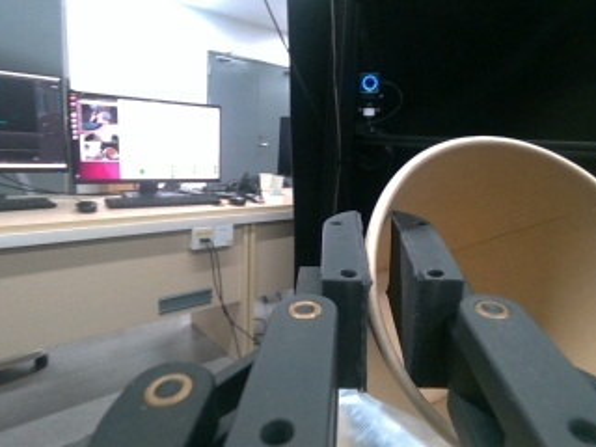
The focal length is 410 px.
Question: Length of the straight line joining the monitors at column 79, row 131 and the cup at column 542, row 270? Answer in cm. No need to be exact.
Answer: 178

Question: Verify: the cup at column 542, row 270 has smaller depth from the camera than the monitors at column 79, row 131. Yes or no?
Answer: yes

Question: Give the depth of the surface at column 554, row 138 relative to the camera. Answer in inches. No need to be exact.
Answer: 41

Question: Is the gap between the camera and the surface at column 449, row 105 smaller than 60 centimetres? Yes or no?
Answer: no

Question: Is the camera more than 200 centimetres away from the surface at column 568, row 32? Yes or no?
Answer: no

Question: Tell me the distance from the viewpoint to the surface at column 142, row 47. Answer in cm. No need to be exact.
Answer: 409

